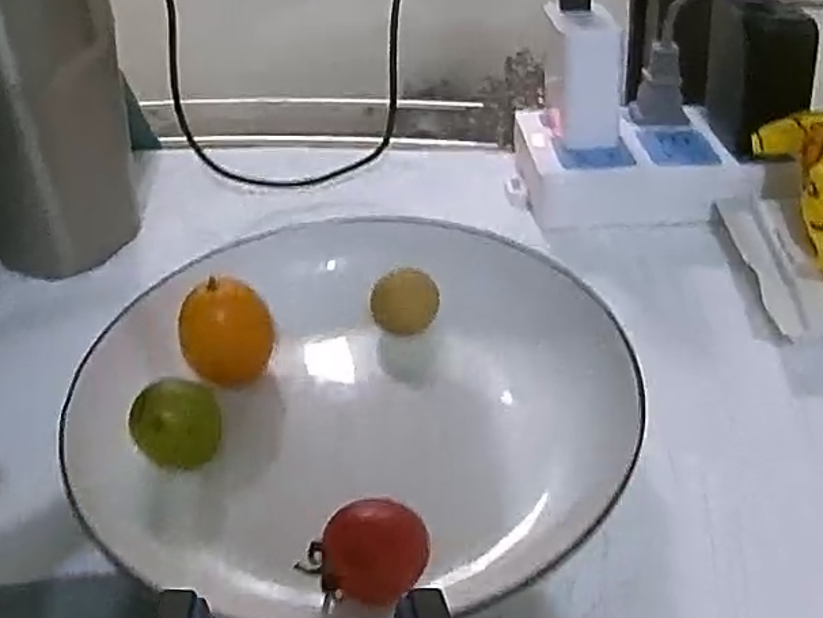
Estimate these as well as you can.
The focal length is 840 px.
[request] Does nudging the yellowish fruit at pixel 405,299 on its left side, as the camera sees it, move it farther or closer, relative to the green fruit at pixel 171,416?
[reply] farther
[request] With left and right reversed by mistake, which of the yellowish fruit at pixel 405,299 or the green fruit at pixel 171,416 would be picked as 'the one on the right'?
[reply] the green fruit
